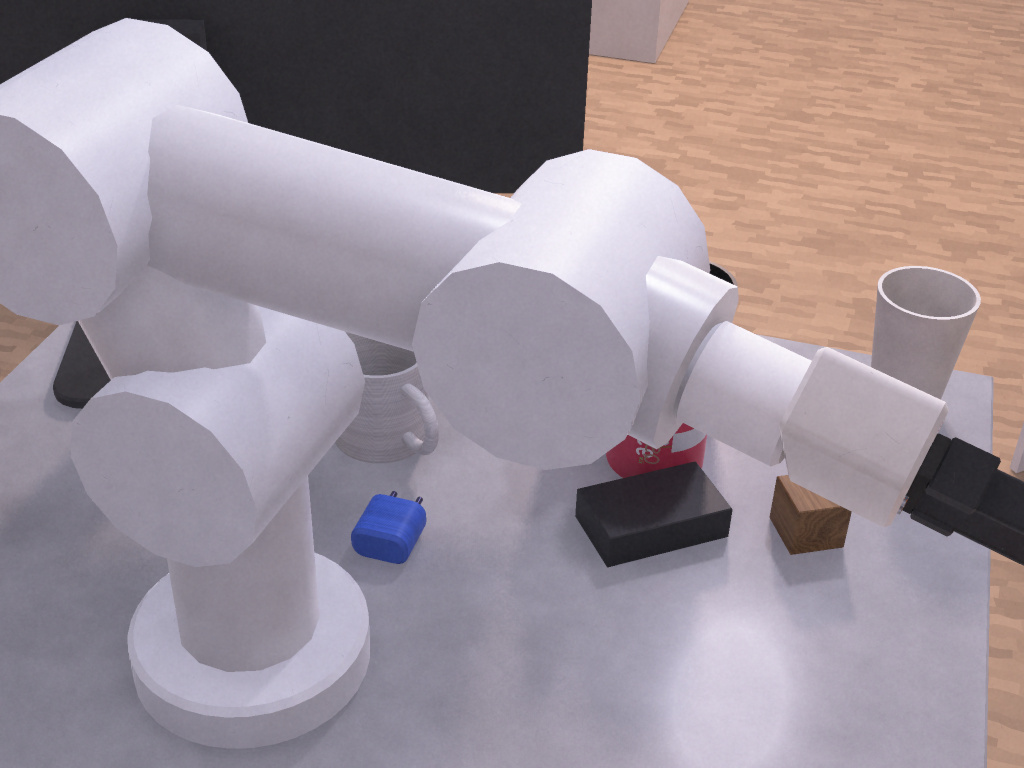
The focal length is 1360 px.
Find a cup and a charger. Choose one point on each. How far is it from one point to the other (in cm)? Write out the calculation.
Cup: pixel (917, 336), depth ≈ 100.1 cm
Charger: pixel (389, 528), depth ≈ 90.7 cm
Gap across the image ≈ 40.1 cm
Depth gap = 100.1 - 90.7 = 9.4 cm
Distance = √(gap across the image² + depth gap²) = √(40.1² + 9.4²) = 41.2 cm
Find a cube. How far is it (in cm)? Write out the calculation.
Position in the image: (807, 518)
Edge pixels: (771, 511), (848, 525)
Span in pixels = √((848 - 771)² + (525 - 511)²) = 78 px
True span ≈ 5.3 cm
Depth = focal length · true span / span in pixels = 1360 · 5.3 / 78 = 92.4 cm
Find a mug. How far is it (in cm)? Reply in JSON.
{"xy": [389, 407], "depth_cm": 97.4}
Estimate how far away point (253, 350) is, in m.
0.697
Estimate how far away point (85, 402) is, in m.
1.041
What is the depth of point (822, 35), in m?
3.366
